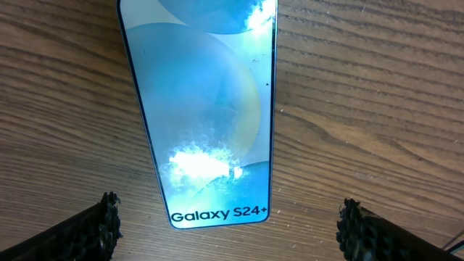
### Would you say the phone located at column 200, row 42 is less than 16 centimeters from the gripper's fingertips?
yes

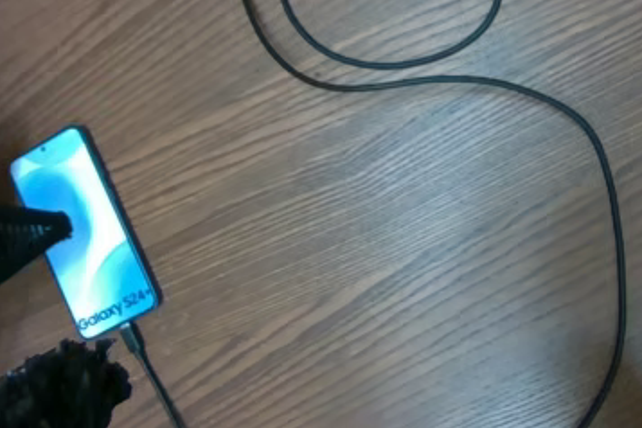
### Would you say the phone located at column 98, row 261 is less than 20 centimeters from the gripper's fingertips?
no

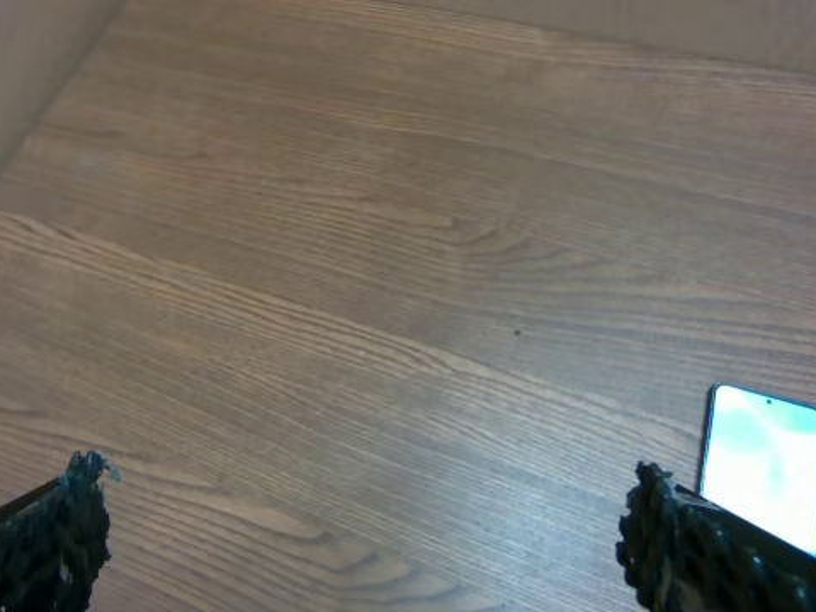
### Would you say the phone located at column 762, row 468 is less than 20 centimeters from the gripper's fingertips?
no

